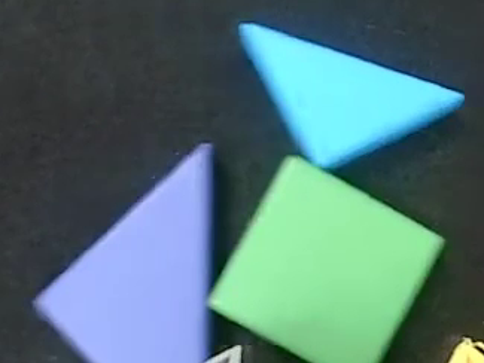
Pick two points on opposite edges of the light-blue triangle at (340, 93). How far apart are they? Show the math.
Actual span ≈ 2.3 cm
Endpoints: (317, 164), (354, 55)
Apparent span = √((354 - 317)² + (164 - 55)²) = 115 px
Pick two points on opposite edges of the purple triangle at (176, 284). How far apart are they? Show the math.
Actual span ≈ 2.6 cm
Endpoints: (118, 222), (209, 319)
Apparent span = √((209 - 118)² + (319 - 222)²) = 133 px
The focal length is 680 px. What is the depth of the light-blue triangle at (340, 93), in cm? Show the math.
Distance from the camera = focal length · actual span / apparent span = 680 · 2.3 / 115 = 13.6 cm
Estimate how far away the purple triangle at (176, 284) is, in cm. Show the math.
Distance from the camera = focal length · actual span / apparent span = 680 · 2.6 / 133 = 13.3 cm
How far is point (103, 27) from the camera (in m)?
0.145
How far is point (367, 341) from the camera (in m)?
0.131
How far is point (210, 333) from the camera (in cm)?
13.3
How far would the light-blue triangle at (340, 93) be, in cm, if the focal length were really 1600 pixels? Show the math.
Distance from the camera = focal length · actual span / apparent span = 1600 · 2.3 / 115 = 32.0 cm
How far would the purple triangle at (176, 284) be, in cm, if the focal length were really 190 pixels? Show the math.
Distance from the camera = focal length · actual span / apparent span = 190 · 2.6 / 133 = 3.7 cm
